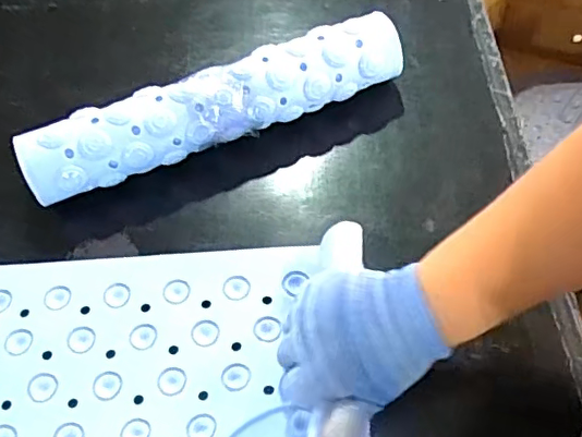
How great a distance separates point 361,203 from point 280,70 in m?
0.140

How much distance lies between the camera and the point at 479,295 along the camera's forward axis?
388mm

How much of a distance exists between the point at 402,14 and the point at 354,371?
433 millimetres

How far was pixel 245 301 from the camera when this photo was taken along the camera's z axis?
1.636ft

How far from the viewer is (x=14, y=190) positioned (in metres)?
0.588

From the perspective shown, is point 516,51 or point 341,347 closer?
point 341,347

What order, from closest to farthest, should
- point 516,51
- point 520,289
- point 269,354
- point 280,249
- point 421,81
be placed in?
point 520,289 → point 269,354 → point 280,249 → point 421,81 → point 516,51

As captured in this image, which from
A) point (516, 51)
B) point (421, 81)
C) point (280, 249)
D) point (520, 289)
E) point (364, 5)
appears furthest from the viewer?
point (516, 51)

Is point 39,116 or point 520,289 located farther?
point 39,116

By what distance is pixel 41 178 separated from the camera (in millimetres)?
525

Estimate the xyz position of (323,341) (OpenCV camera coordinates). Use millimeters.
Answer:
(21, 82, 406)

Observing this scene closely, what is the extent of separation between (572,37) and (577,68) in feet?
0.332

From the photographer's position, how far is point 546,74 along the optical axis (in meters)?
1.494

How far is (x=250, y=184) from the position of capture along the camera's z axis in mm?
562

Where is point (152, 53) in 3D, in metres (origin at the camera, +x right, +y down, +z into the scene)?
(-0.152, -0.180, 0.673)

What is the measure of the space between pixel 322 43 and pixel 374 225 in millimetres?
175

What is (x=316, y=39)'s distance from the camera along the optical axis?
1.854 ft

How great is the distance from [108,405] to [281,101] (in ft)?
0.966

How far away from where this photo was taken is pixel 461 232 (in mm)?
394

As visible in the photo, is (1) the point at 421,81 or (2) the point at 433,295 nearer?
(2) the point at 433,295

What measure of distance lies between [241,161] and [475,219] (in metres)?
0.278

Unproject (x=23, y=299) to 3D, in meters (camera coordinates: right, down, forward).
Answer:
(-0.221, 0.067, 0.506)

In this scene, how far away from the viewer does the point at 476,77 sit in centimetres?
62.2
